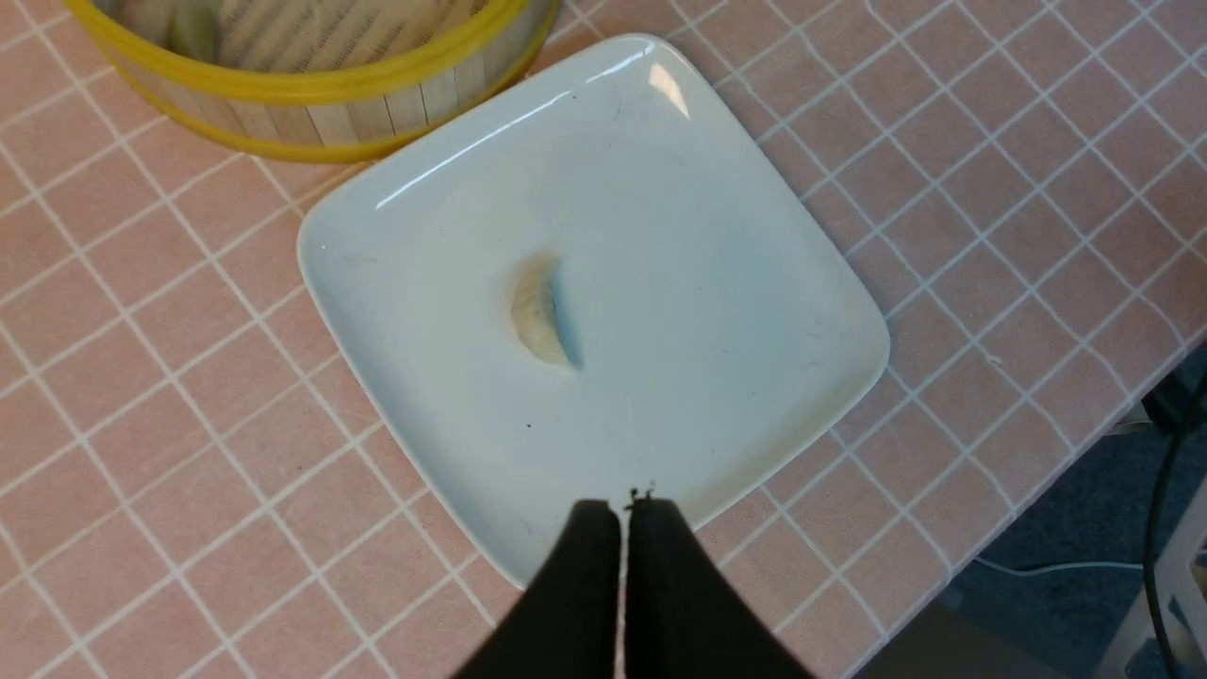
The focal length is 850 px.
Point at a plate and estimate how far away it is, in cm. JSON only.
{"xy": [601, 168], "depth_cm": 45.9}
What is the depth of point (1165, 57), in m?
0.525
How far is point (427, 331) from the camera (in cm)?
42.3
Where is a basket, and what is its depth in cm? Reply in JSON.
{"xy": [328, 116], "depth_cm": 40.3}
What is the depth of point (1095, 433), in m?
0.460
